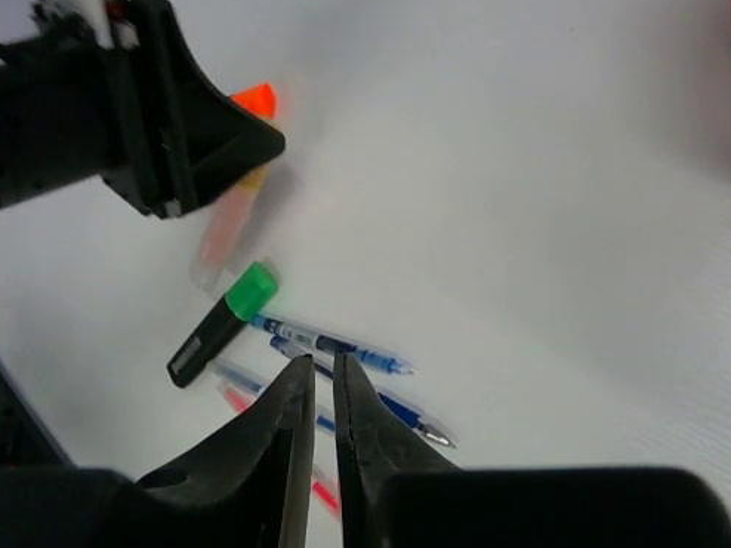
Prompt: From the jaws, how far left or right is the green highlighter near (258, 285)? Round it.
Response: Maybe 5 cm left.

Prompt: Along the viewing direction, how far away is the green highlighter? Round it.
Response: Close to 38 cm.

